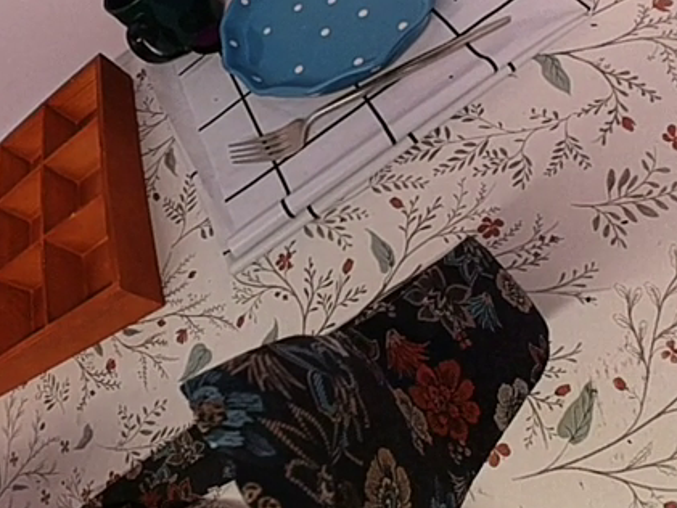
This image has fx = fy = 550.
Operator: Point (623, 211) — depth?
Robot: 11.1 inches.
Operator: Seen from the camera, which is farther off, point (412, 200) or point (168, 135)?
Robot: Point (168, 135).
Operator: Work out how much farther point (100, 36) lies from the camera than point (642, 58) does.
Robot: 9.5 inches.
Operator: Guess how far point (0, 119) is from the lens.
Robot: 24.2 inches.
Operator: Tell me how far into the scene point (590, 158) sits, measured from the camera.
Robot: 11.8 inches.
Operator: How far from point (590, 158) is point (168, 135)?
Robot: 13.8 inches.
